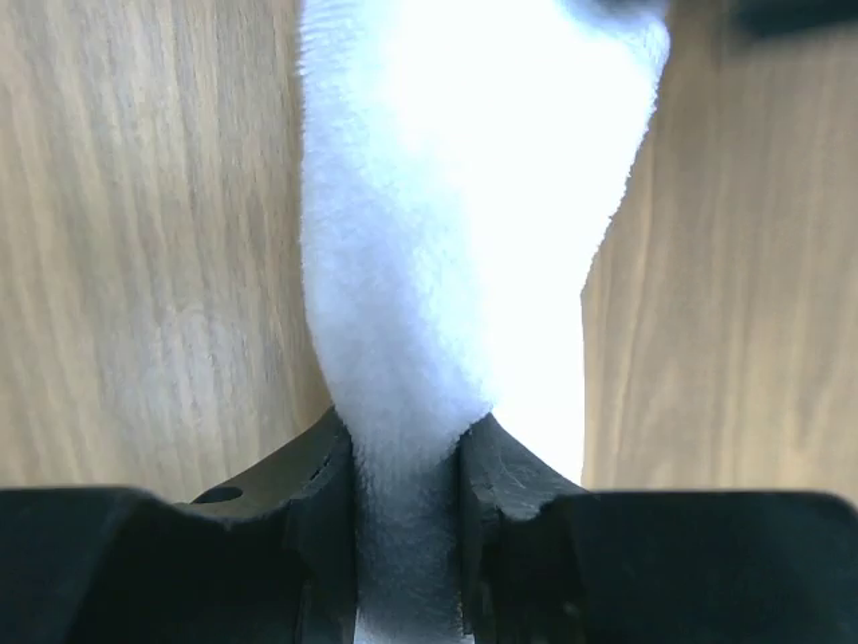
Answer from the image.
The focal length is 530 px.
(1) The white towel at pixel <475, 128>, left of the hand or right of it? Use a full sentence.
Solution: The white towel at pixel <475, 128> is positioned to the gripper's right.
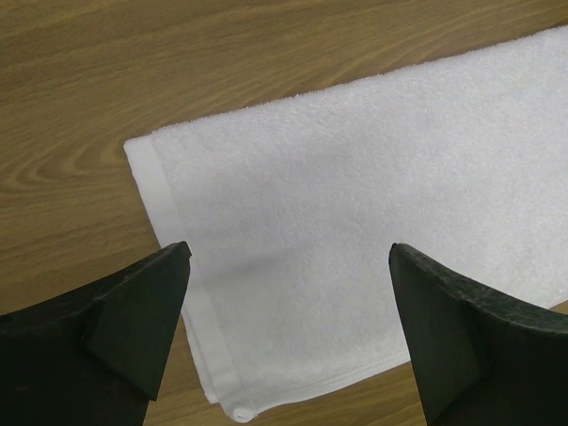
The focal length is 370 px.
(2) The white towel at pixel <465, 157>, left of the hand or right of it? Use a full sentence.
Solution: The white towel at pixel <465, 157> is positioned to the gripper's right.
